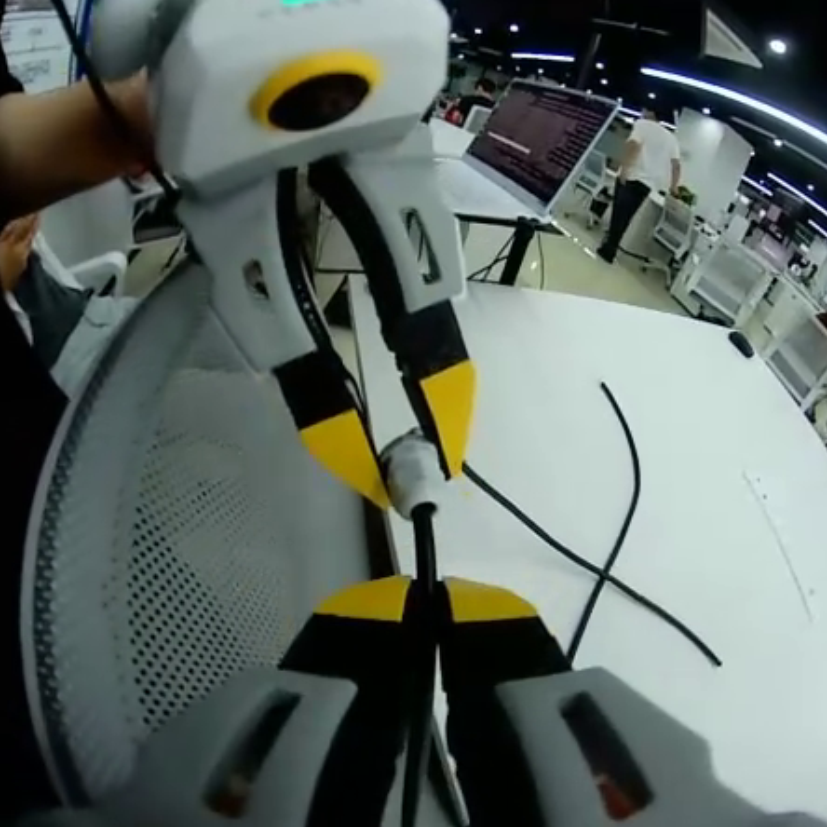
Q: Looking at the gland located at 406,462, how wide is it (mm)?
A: About 20 millimetres
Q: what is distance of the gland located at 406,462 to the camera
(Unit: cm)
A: About 14.1 centimetres
